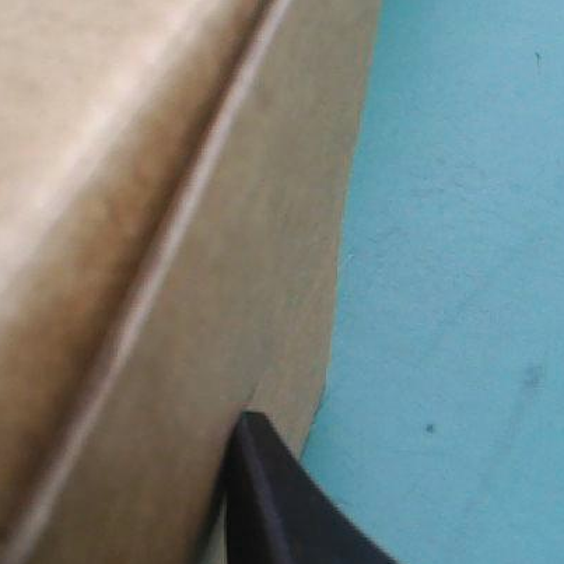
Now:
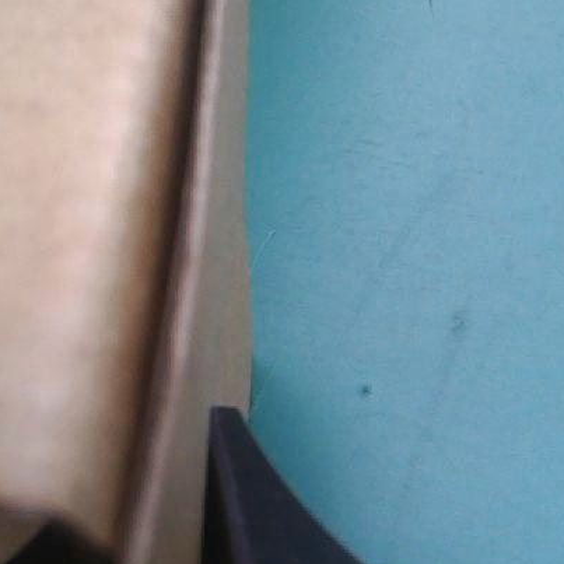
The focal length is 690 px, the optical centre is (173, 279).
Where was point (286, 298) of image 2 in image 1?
[358, 323]
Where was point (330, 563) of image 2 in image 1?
on the gripper
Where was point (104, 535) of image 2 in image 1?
on the gripper
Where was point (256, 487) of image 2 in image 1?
on the gripper
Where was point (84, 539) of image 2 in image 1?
on the gripper
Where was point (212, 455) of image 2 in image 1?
on the gripper
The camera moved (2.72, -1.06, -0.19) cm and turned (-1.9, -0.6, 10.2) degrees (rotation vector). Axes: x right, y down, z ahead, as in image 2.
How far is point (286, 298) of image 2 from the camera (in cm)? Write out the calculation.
In image 1: (358, 323)
Lens distortion: small
With the camera's turn undone = (358, 323) rotated by (1.9, 0.6, -10.2) degrees = (368, 266)
Parallax in x = 368 - 286 = 82 px
Pixels from centre = 368 - 173 = 195 px
Depth = (focal length × move right - pixels from centre × move ahead) / parallax = (690 × 2.72 - 195 × (-0.19)) / 82 = (1876.8 - (-37.05)) / 82 = 1913.85 / 82 = 23.3 cm
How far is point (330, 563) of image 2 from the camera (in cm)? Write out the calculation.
In image 1: it moves with the camera, so can't triangulate
Depth ≈ 7.5 cm
